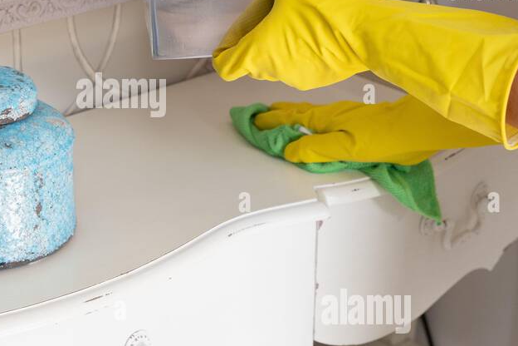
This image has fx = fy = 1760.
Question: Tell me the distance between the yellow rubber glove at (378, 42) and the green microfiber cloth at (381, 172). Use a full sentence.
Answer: The direct distance between the yellow rubber glove at (378, 42) and the green microfiber cloth at (381, 172) works out to 0.25 metres.

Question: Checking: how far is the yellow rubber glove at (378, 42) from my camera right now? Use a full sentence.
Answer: Looking through the camera, the yellow rubber glove at (378, 42) is about 1.54 metres away.

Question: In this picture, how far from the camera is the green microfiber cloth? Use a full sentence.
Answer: Measured from the camera, the green microfiber cloth is 1.76 metres away.

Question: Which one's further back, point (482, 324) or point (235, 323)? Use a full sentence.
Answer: Looking at point (482, 324) and point (235, 323), the one further back is point (482, 324).

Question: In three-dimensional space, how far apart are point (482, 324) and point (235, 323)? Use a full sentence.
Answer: A straight line from point (482, 324) to point (235, 323) would be 0.72 metres long.

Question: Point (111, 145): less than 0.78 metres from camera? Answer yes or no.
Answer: no

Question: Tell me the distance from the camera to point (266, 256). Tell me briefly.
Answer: The depth of point (266, 256) is 1.70 metres.

